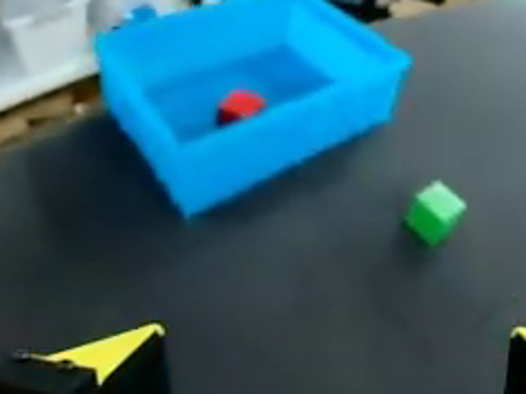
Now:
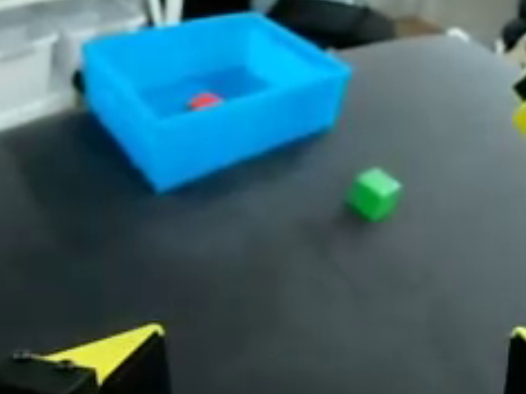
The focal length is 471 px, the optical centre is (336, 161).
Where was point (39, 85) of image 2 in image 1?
[76, 45]
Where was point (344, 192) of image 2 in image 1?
[402, 211]
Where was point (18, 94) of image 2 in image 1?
[55, 56]
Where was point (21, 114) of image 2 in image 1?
[59, 76]
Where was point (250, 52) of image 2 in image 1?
[292, 33]
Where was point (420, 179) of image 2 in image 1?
[484, 191]
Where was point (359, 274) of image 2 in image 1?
[416, 317]
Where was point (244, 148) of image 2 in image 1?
[286, 158]
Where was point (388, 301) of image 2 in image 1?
[446, 349]
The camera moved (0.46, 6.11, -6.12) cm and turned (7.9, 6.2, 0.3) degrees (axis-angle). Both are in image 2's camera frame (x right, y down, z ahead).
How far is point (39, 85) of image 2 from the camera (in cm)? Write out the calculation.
In image 1: (76, 45)
Lens distortion: too large to triangulate
Estimated depth ≈ 130.1 cm
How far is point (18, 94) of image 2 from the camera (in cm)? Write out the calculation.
In image 1: (55, 56)
Lens distortion: too large to triangulate
Estimated depth ≈ 125.5 cm
